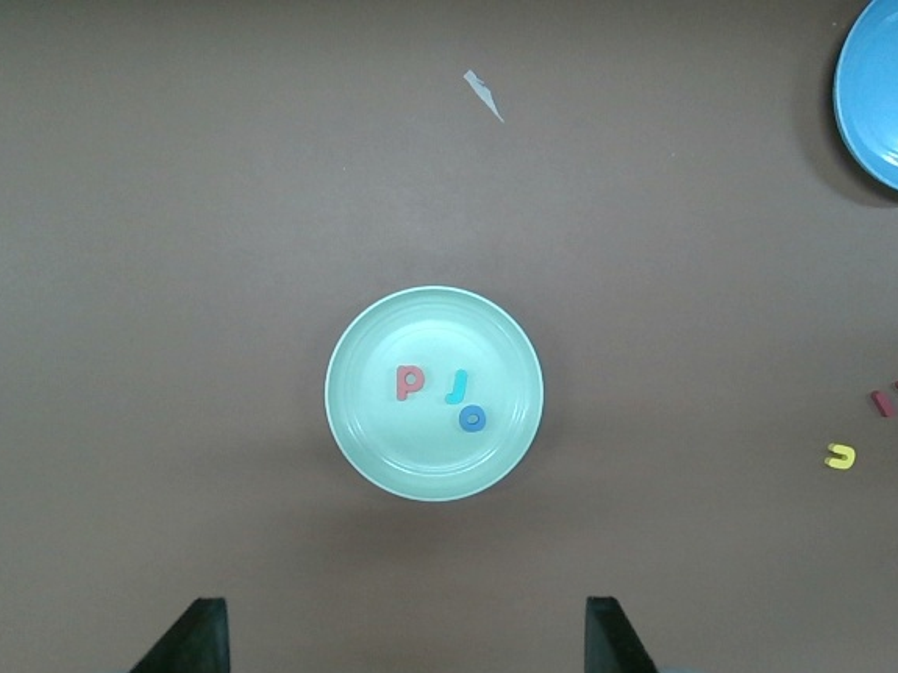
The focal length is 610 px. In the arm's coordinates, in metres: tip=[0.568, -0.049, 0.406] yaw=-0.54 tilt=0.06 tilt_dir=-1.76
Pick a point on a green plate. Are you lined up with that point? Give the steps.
Green plate: at (433, 389)
Going straight down, the gripper lands at: (426, 385)
Gap right in the picture ≈ 0.006 m
Gap up in the picture ≈ -0.004 m
Picture right, in the arm's axes = (cos(yaw), sin(yaw)) = (cos(-0.54), sin(-0.54)) = (0.858, -0.514)
Picture up, in the arm's axes = (-sin(yaw), cos(yaw)) = (0.514, 0.858)
Move = gap right · picture right + gap up · picture up = 0.006 · (0.858, -0.514) + (-0.004) · (0.514, 0.858) = (0.003, -0.007) m
Target = tip + move = (0.568, -0.049) + (0.003, -0.007) = (0.571, -0.056) m
Length of the move = √(0.003² + (-0.007)²) = 0.008 m
Lined up (within 0.02 m)? 0.008 < 0.02, so yes
